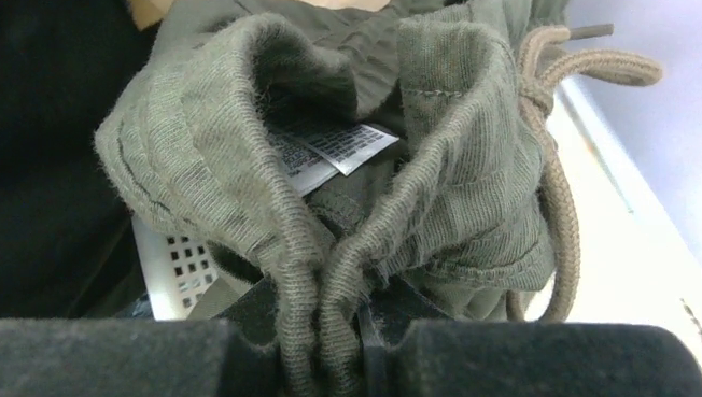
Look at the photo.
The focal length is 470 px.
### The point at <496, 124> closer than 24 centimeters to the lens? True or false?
true

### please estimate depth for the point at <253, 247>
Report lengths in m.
The depth is 0.090 meters.

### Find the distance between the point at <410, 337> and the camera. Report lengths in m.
It's 0.034 meters away.

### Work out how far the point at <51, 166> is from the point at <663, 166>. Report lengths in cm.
38.9 centimeters or so.

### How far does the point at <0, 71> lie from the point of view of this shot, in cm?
19.6 centimeters.

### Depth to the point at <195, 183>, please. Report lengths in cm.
The depth is 9.7 centimeters.

